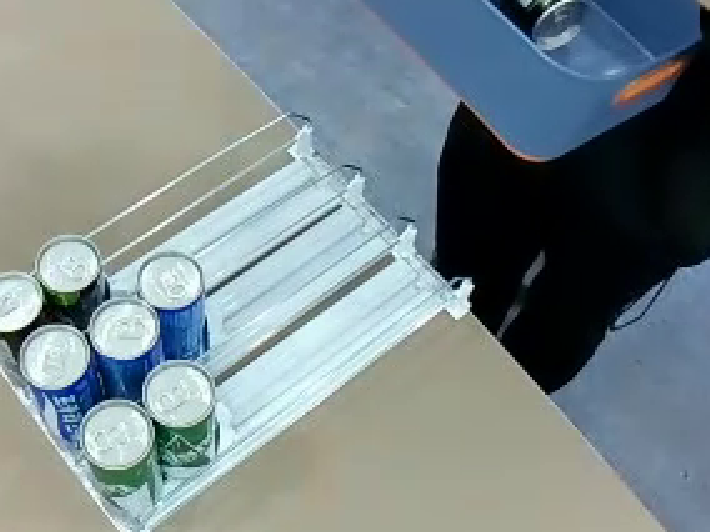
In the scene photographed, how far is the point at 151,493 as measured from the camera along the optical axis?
66.1 centimetres

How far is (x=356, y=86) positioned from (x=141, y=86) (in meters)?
1.275

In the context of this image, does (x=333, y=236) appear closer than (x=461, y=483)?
No

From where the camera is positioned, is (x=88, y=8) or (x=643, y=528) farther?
(x=88, y=8)

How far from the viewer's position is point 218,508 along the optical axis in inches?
28.19

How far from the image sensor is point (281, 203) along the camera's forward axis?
0.876 m

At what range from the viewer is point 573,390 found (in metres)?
1.849

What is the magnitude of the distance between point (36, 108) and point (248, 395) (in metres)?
0.397

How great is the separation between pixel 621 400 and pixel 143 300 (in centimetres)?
143.3

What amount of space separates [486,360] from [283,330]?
18.8cm

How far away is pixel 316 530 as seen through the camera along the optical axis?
718 mm

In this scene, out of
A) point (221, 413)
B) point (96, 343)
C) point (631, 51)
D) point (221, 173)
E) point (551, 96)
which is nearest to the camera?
point (551, 96)

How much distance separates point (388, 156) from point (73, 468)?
1.466 metres

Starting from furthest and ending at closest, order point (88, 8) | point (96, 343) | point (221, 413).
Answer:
point (88, 8), point (221, 413), point (96, 343)

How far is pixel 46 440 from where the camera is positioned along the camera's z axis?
2.378 feet

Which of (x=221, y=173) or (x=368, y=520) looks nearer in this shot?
(x=368, y=520)

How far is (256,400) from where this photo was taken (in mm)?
764

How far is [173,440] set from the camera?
62.7cm

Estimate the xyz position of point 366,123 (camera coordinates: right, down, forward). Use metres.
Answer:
(0.028, -0.337, 2.111)

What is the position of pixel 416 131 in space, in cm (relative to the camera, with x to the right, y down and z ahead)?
(14.7, -32.1, 212.5)

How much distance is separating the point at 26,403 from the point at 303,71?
1.557m

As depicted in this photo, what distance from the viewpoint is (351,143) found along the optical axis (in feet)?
6.820

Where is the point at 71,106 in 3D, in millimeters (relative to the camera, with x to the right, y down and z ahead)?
(-297, -173, 911)
